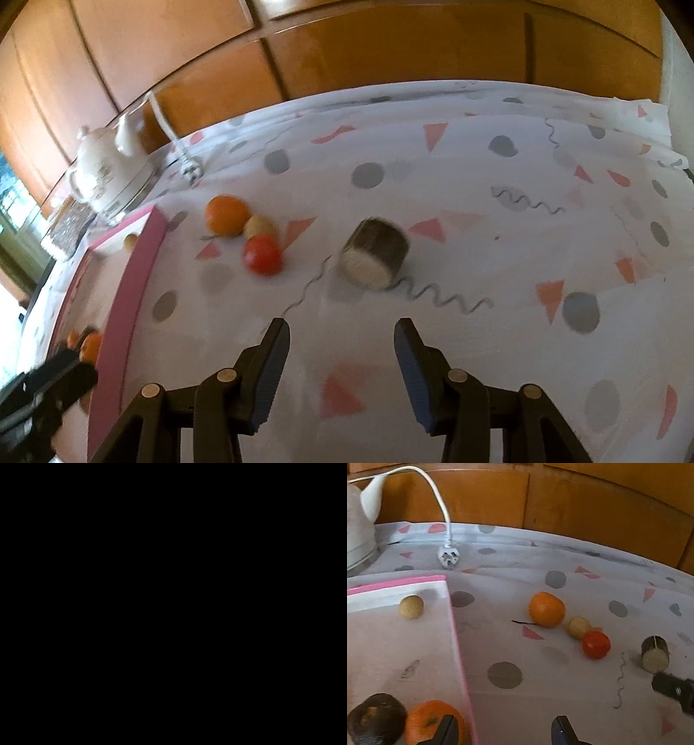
depth to the orange at pixel <428, 721> - 12cm
camera-to-dark round fruit at pixel <375, 723> distance - 12cm
the spot at <503, 590> to the spot at <399, 511> straight line - 31cm
